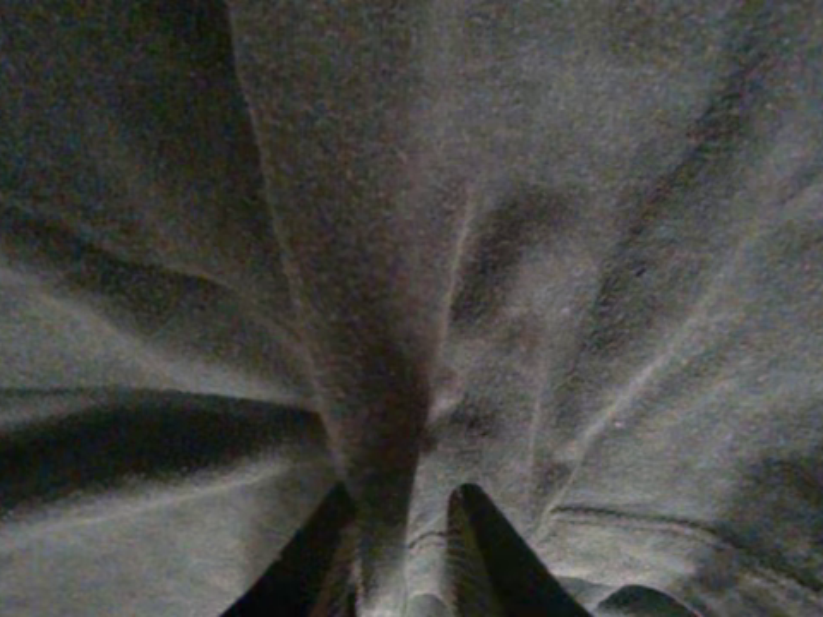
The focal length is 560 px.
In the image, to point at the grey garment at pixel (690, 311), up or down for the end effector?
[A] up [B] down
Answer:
A
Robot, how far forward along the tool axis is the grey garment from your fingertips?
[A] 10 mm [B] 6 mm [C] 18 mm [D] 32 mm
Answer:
D
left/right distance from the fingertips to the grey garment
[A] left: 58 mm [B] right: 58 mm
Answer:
B
